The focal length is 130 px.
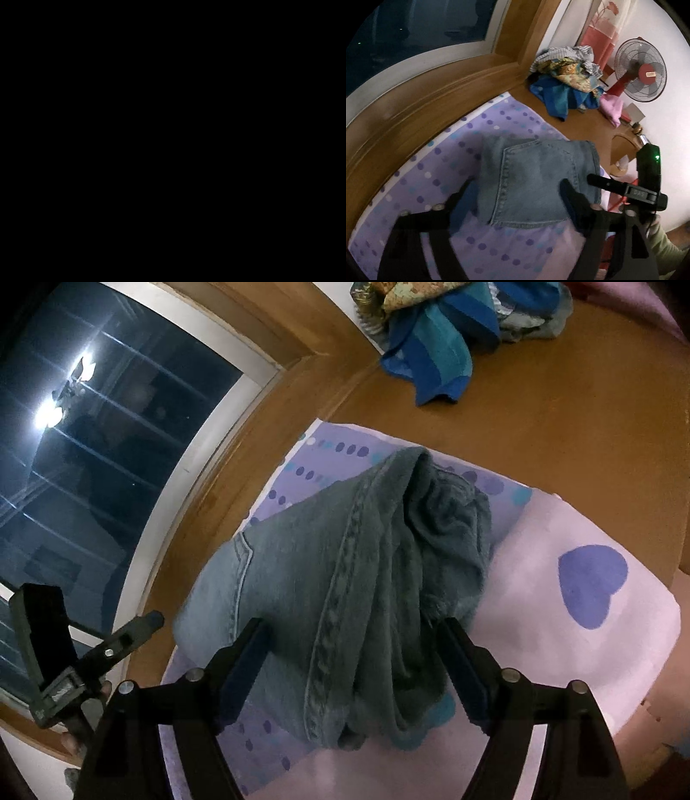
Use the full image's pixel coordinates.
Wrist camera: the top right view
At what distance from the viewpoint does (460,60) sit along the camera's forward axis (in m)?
0.27

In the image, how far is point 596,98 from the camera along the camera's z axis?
16.39 inches

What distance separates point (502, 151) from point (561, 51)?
17.76 inches

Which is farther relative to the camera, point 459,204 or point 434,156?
point 434,156

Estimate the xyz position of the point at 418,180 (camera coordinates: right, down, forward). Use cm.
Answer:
(-16.2, 5.8, 16.4)

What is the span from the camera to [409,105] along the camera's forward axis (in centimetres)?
14.9

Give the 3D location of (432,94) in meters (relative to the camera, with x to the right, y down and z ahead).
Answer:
(-0.144, -0.082, 0.178)

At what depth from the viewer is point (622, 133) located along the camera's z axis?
58.3 centimetres

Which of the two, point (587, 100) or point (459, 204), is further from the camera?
point (587, 100)

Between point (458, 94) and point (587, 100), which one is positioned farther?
point (587, 100)

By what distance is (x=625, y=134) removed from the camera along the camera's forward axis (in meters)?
0.60

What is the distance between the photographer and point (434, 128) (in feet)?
0.71

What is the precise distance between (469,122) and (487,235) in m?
0.21

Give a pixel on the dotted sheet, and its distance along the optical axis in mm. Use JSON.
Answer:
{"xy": [436, 176], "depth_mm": 182}

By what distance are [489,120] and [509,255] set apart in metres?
0.27

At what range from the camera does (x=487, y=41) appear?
295 millimetres

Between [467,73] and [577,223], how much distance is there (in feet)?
1.00

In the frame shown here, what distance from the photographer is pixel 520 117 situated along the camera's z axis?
1.084 feet
